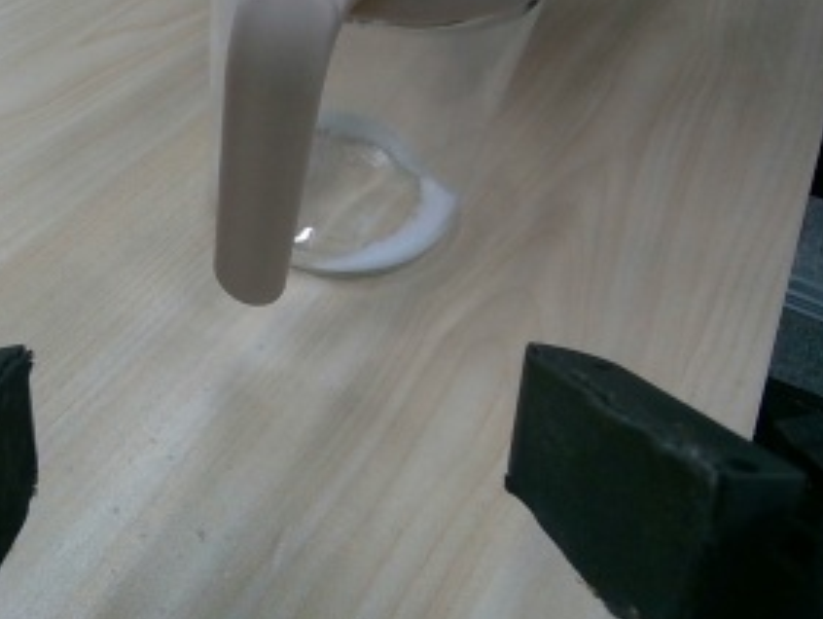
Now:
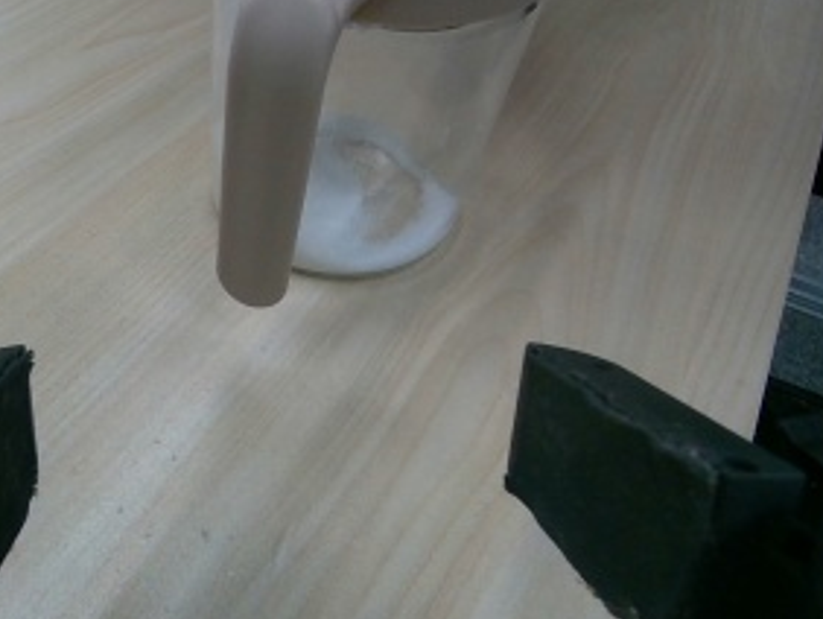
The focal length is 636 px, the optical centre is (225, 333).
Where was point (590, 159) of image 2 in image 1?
[589, 157]
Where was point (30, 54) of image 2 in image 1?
[26, 49]
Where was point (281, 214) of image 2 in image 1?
[279, 211]
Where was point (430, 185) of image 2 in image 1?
[428, 183]
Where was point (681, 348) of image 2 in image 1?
[680, 348]
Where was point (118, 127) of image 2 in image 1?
[114, 123]
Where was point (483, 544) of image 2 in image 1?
[481, 544]
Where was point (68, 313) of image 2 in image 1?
[64, 311]
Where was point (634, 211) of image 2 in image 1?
[633, 210]
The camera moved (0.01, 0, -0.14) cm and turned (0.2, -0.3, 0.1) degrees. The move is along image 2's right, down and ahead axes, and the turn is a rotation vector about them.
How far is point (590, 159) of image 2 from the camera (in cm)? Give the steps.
Match in image 1: (589, 157)
Lens distortion: small
Corrected for the turn = (589, 157) rotated by (-0.2, 0.3, -0.1) degrees = (593, 158)
Shift in x = 593 − 590 = 3 px, too small to triangulate
Depth by eye ≈ 22.8 cm
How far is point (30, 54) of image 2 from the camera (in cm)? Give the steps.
Match in image 1: (26, 49)
Lens distortion: small
Corrected for the turn = (26, 49) rotated by (-0.2, 0.3, -0.1) degrees = (29, 52)
Shift in y = 52 − 54 = -2 px, too small to triangulate
Depth by eye ≈ 26.4 cm
